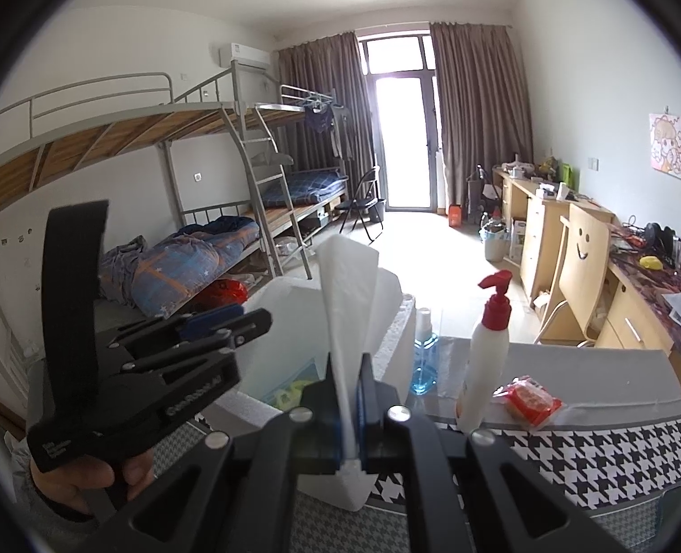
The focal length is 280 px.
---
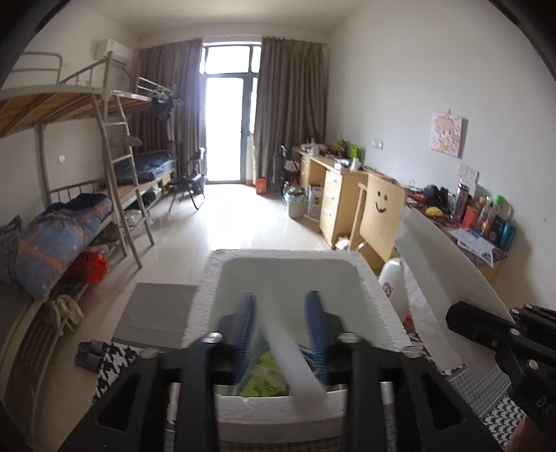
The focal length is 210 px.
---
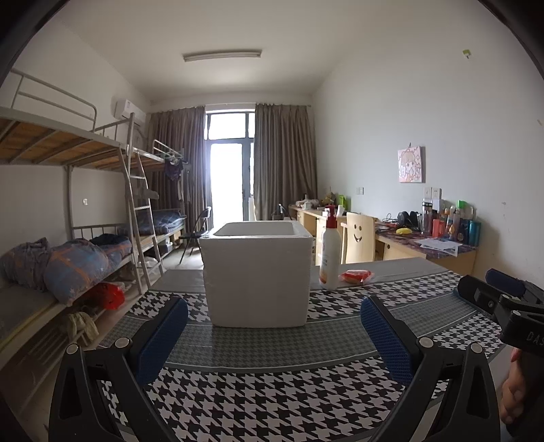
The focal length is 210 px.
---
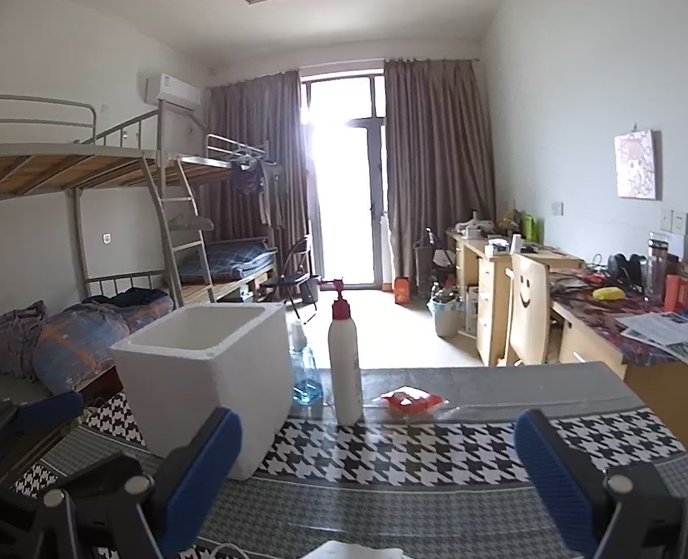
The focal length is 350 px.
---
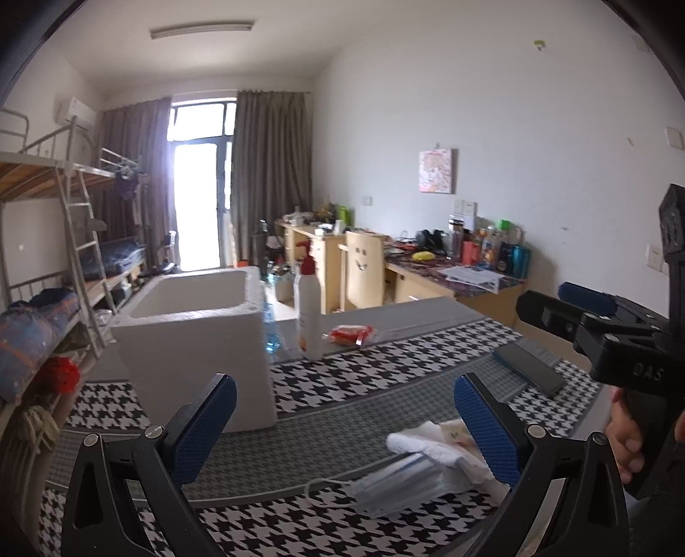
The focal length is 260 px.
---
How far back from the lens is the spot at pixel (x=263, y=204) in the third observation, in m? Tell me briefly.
About 3.87 meters.

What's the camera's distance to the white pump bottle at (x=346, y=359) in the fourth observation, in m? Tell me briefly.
Approximately 0.43 meters.

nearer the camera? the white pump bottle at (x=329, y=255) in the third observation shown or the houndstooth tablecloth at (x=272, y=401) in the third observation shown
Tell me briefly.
Closer: the houndstooth tablecloth

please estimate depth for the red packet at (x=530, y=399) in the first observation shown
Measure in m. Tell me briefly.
Approximately 0.26 meters.

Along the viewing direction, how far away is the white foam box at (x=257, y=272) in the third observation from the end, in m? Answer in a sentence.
It's 0.32 meters away.

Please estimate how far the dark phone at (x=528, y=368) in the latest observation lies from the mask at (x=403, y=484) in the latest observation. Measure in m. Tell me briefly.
Approximately 0.35 meters.

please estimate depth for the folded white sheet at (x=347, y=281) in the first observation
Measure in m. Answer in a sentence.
The folded white sheet at (x=347, y=281) in the first observation sits about 0.13 meters away.

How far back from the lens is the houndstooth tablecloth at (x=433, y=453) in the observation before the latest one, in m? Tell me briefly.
Looks like 0.37 meters.

